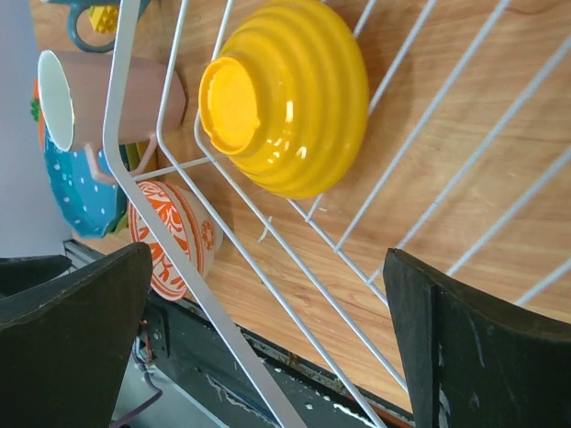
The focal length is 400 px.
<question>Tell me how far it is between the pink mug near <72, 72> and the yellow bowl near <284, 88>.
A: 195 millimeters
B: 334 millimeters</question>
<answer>A: 195 millimeters</answer>
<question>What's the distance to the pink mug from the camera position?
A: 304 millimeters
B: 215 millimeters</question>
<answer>A: 304 millimeters</answer>
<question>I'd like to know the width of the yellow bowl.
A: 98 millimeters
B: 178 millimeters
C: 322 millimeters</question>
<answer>A: 98 millimeters</answer>
